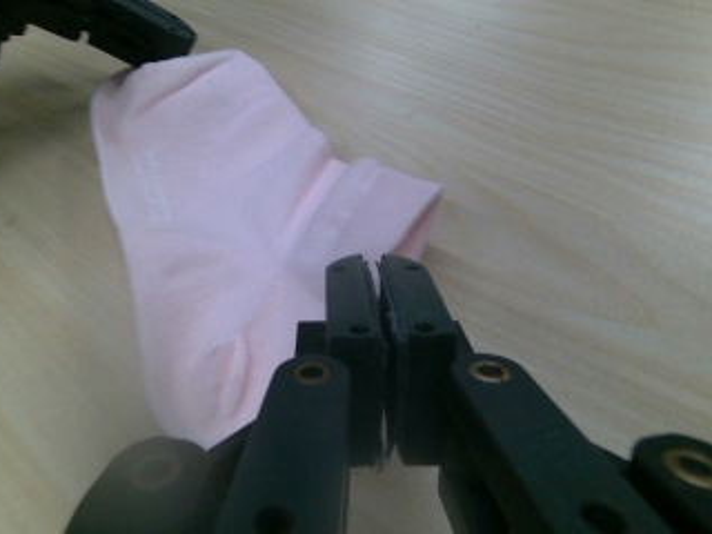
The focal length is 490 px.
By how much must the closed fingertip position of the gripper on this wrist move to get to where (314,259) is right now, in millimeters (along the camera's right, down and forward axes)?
(-15, -9, 30)

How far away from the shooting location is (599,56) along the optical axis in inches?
8.18

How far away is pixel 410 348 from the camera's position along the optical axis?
0.072 meters

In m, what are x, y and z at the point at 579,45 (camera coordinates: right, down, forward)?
(0.096, -0.096, 0.213)

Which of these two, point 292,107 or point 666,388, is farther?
point 292,107

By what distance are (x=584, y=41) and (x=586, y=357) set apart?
15.1 cm

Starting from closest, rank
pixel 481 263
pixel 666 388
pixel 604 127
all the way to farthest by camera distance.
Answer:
pixel 666 388, pixel 481 263, pixel 604 127

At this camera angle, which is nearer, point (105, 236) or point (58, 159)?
point (105, 236)

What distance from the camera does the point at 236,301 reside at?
0.140 metres

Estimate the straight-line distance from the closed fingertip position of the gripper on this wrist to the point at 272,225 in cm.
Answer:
6.2

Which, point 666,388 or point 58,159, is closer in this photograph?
point 666,388

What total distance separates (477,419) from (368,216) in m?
0.088

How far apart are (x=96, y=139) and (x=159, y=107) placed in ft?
0.098

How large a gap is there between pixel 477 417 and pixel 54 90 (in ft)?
0.833

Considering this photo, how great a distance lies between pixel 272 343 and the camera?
0.125m

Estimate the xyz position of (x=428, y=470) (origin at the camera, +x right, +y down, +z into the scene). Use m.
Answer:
(0.018, 0.050, 0.120)

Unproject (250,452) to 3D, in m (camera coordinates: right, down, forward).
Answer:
(-0.012, 0.021, 0.053)

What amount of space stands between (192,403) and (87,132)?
150 millimetres

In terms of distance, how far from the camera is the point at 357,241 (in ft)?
0.449

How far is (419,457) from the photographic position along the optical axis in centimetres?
7.7

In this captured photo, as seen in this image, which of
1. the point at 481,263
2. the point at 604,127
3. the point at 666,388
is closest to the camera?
the point at 666,388

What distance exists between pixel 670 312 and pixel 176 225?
15.7 centimetres

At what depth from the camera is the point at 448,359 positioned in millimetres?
72

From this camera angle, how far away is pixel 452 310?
0.146 metres

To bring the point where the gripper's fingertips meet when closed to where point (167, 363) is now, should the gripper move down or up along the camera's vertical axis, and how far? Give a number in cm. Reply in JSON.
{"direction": "down", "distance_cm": 2.1}

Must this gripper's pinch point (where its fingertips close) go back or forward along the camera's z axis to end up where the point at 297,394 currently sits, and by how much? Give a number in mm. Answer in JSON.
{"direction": "back", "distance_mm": 49}

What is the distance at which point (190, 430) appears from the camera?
11.4 cm
